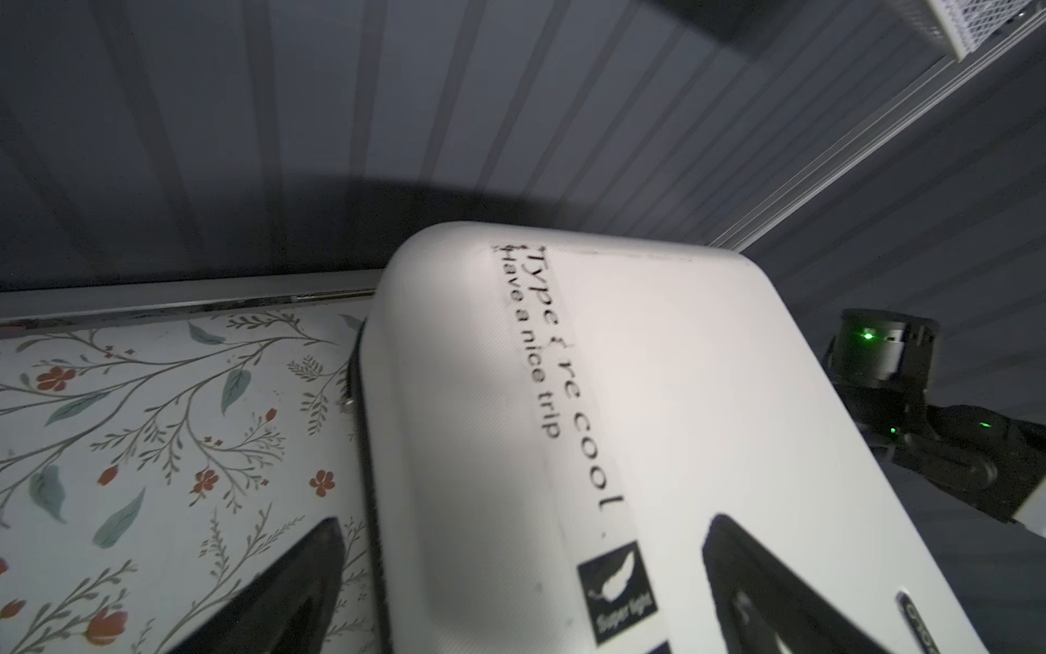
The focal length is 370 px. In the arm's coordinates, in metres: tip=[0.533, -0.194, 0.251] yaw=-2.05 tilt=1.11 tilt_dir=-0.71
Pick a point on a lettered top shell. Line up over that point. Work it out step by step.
Lettered top shell: at (622, 368)
Spot straight below the gripper: (492, 547)
Offset right in the picture ~ 0.062 m
Offset up in the picture ~ 0.068 m
Picture right, in the arm's axes = (cos(yaw), sin(yaw)) = (cos(-2.05), sin(-2.05)) = (-0.461, -0.887)
Picture up, in the arm's axes = (-sin(yaw), cos(yaw)) = (0.887, -0.461)
Move = offset right * picture right + offset up * picture up = 0.062 * (-0.461, -0.887) + 0.068 * (0.887, -0.461) = (0.032, -0.086) m
Goal = tip + move = (0.533, -0.194) + (0.032, -0.086) = (0.565, -0.280) m
Distance to move = sqrt(0.032**2 + (-0.086)**2) = 0.092 m
Already lined up (within 0.02 m)? 0.092 >= 0.02, so no
